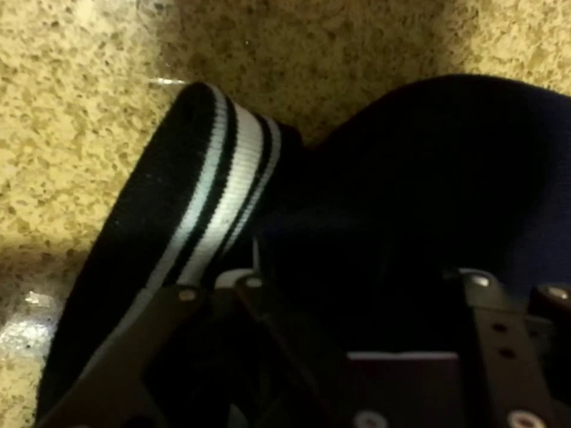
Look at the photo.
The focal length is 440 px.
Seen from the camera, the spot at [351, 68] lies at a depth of 21 cm.
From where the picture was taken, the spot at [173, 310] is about 11 cm away.
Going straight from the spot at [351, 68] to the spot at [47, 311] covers 18 cm.
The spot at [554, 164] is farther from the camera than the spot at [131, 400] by 12 cm.
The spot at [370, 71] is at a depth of 21 cm.
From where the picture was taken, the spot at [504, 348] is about 9 cm away.
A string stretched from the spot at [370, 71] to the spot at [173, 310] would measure 15 cm.
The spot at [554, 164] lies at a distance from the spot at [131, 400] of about 20 cm.
